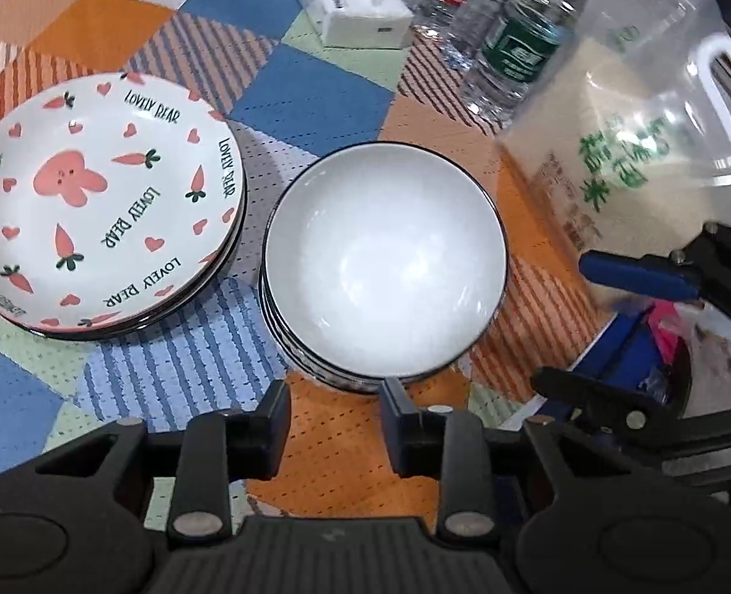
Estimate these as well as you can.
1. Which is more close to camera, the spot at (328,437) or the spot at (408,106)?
the spot at (328,437)
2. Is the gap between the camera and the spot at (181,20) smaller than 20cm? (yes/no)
no
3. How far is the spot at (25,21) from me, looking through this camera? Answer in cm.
32.0cm
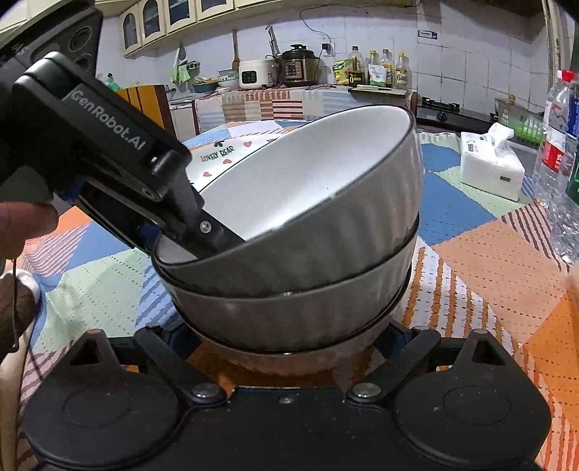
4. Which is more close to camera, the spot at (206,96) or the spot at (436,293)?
the spot at (436,293)
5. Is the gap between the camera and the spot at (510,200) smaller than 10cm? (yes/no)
no
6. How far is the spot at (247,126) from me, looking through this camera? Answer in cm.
59.4cm
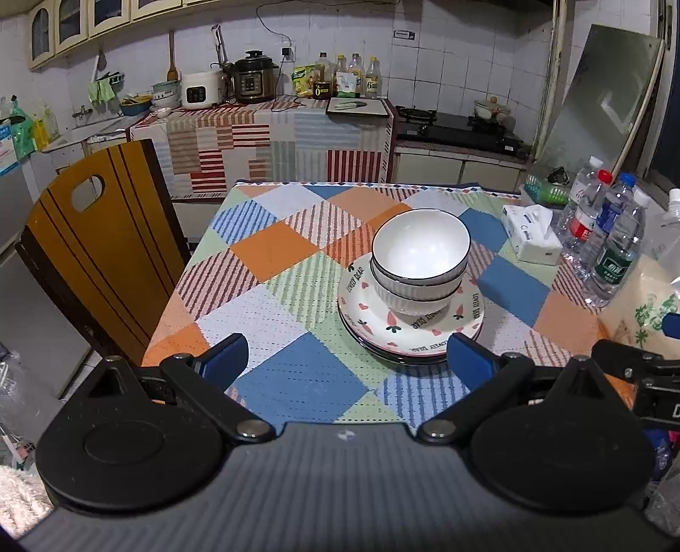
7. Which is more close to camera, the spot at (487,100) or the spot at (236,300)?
the spot at (236,300)
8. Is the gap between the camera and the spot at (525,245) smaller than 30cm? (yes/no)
no
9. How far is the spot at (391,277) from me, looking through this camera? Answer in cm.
35.4cm
